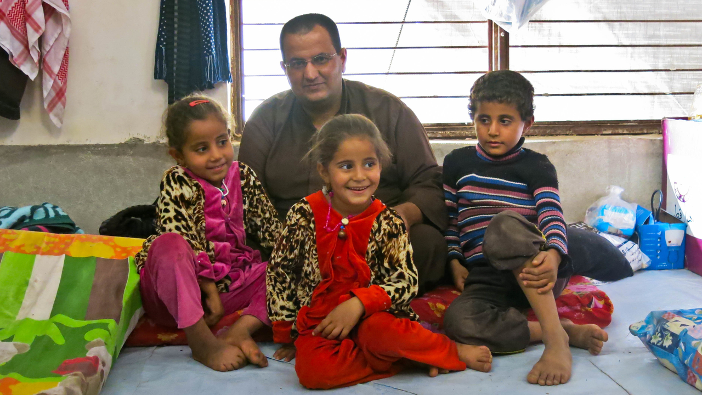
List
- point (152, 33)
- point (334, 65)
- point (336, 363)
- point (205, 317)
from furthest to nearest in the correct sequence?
point (152, 33), point (334, 65), point (205, 317), point (336, 363)

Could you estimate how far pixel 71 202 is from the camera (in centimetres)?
312

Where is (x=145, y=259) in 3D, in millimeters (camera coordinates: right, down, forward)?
(-709, 214, 1979)

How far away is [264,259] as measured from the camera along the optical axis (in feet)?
7.64

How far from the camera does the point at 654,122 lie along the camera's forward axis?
3447mm

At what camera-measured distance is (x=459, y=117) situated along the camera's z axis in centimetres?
351

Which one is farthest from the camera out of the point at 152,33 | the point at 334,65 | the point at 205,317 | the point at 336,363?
the point at 152,33

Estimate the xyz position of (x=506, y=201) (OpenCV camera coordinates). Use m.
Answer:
(0.54, 0.01, 2.00)

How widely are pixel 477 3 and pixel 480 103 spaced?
1.29 metres

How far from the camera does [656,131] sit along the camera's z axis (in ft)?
11.3

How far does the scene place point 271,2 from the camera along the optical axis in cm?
335

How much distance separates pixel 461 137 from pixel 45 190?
2.34 metres

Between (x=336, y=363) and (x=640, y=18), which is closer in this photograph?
(x=336, y=363)

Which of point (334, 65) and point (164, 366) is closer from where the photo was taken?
point (164, 366)

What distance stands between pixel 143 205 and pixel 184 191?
847 mm

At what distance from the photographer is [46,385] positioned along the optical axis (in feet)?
4.86

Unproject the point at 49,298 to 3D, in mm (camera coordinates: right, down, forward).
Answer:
(-1043, 348, 1986)

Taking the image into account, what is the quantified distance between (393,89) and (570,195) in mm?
1213

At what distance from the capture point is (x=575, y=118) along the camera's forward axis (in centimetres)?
352

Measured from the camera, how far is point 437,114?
3521 mm

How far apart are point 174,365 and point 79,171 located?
1.73 m

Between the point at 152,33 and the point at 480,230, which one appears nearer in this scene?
the point at 480,230

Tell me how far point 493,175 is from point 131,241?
1439mm
